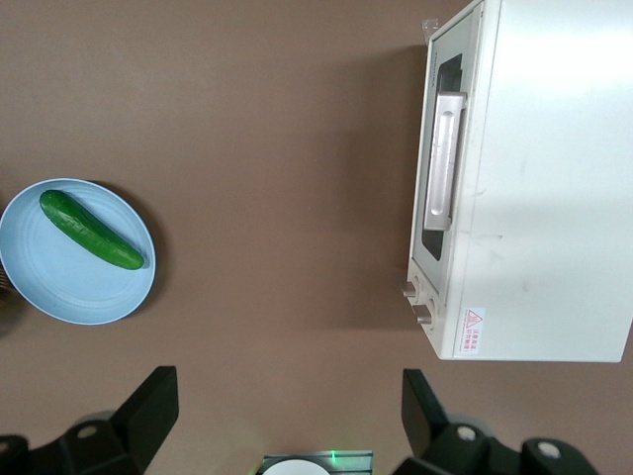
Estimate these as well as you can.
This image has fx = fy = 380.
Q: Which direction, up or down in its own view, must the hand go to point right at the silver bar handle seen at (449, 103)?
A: up
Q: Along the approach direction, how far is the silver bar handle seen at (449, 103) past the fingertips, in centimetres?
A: 22.3 cm
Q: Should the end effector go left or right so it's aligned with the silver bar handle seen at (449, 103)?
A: right
